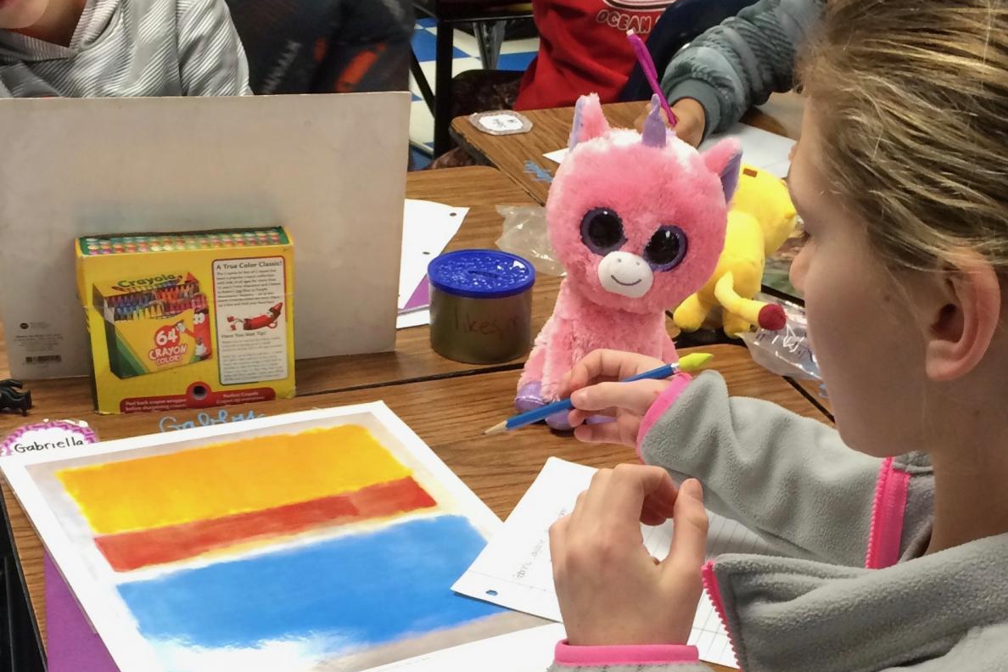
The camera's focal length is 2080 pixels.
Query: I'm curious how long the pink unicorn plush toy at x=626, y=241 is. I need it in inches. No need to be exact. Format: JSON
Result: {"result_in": 8}
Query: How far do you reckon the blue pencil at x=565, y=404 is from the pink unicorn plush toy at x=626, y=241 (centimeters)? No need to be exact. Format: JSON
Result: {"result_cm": 10}
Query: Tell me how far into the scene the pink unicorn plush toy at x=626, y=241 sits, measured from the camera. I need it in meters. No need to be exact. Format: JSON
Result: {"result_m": 1.24}
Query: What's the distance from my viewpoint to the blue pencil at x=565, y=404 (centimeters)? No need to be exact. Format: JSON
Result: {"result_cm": 125}
